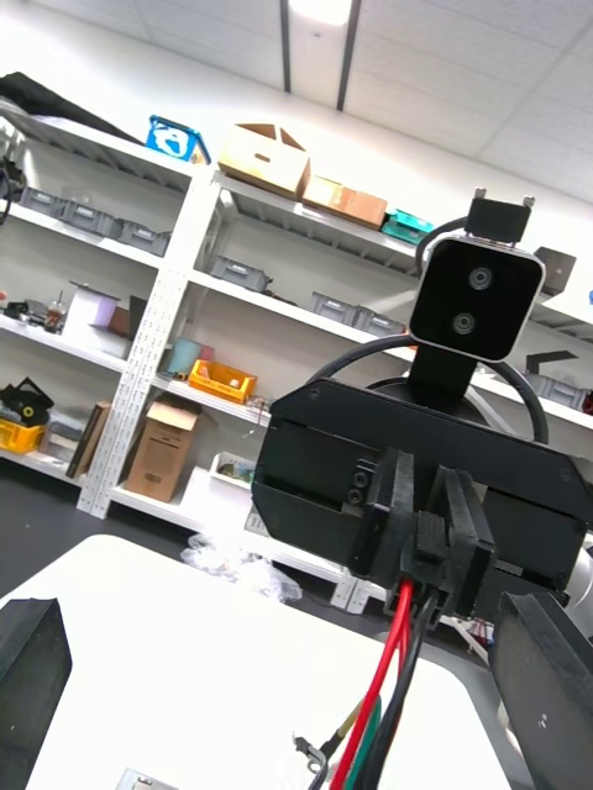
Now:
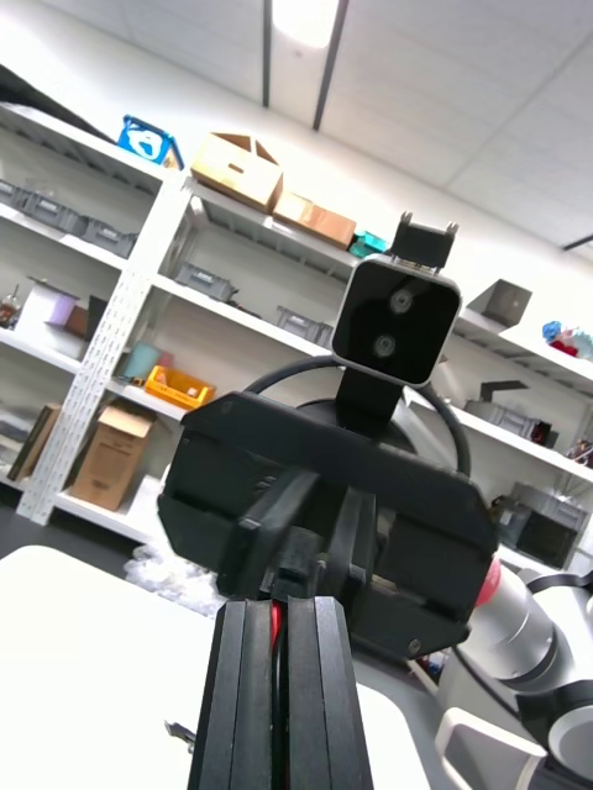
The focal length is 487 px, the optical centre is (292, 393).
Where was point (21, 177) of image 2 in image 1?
[57, 186]
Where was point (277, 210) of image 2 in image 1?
[306, 196]
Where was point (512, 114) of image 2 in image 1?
[545, 71]
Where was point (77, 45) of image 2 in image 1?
[100, 51]
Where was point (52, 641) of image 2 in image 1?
[125, 620]
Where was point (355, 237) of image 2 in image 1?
[386, 216]
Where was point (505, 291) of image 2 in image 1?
[548, 259]
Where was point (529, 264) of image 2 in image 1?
[571, 229]
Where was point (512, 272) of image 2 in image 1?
[552, 238]
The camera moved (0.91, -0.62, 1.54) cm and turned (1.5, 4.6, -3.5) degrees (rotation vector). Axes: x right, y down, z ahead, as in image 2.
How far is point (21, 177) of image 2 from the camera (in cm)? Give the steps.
Match in image 1: (57, 186)
Lens distortion: small
Corrected for the turn = (57, 186) rotated by (-1.5, -4.6, 3.5) degrees = (23, 177)
Disparity in x = 23 - 21 = 2 px, too small to triangulate
Depth by eye ≈ 240.5 cm
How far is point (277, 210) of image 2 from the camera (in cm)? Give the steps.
Match in image 1: (306, 196)
Lens distortion: small
Corrected for the turn = (306, 196) rotated by (-1.5, -4.6, 3.5) degrees = (278, 211)
Disparity in x = 278 - 277 = 1 px, too small to triangulate
Depth by eye ≈ 206.1 cm
